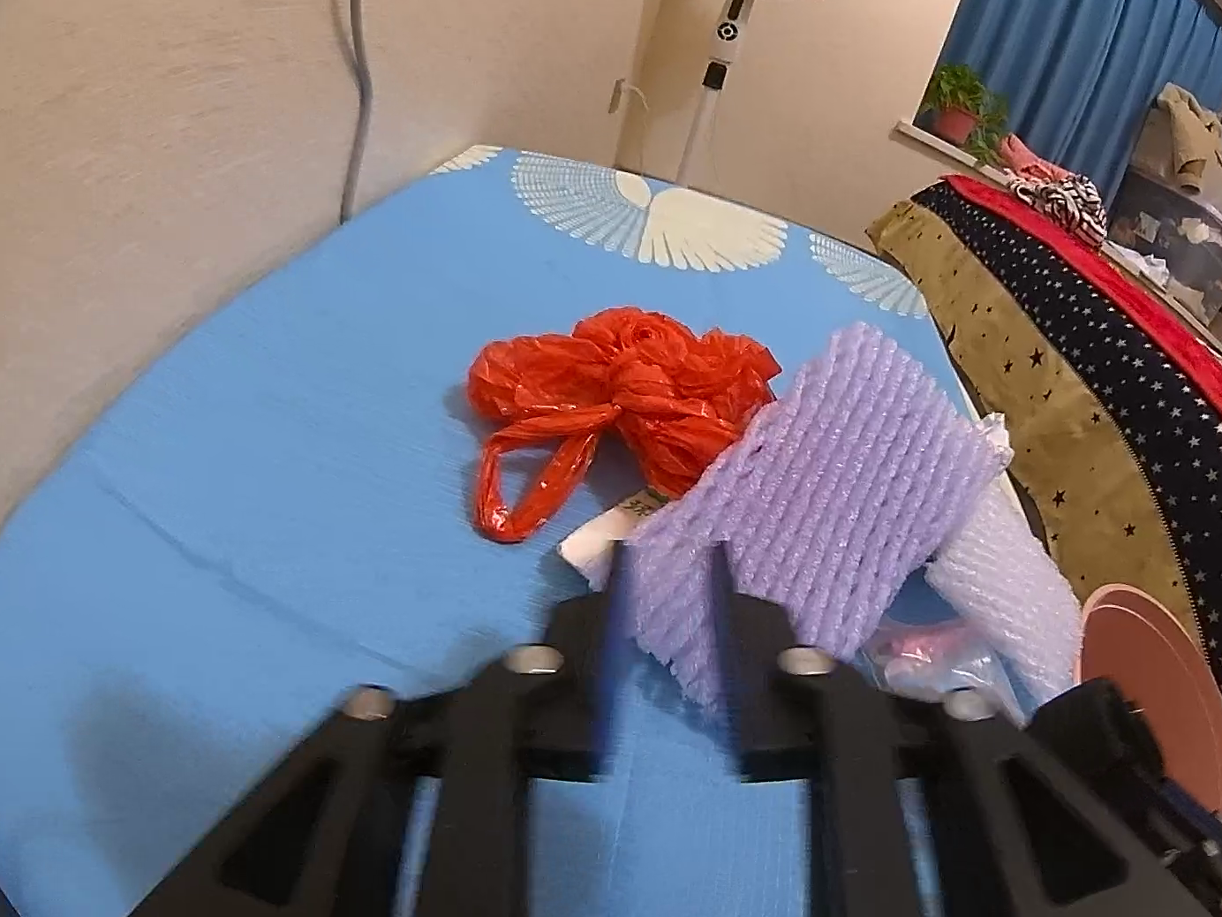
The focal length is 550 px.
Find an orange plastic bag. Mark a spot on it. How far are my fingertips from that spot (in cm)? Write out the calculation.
Where the fingertips would meet: at (669, 563), depth ~ 13.1 cm
Orange plastic bag: at (628, 368), depth ~ 20.6 cm
Ahead = object depth - fingertip depth = 20.6 - 13.1 = 7.5 cm
Right of the fingertips ~ -1.6 cm
Down from the fingertips ~ -5.5 cm
Distance = sqrt(ahead**2 + right**2 + down**2) = sqrt(7.5**2 + (-1.6)**2 + (-5.5)**2) = 9.4 cm
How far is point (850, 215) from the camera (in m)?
1.503
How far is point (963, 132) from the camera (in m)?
1.458
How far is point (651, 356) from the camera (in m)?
0.208
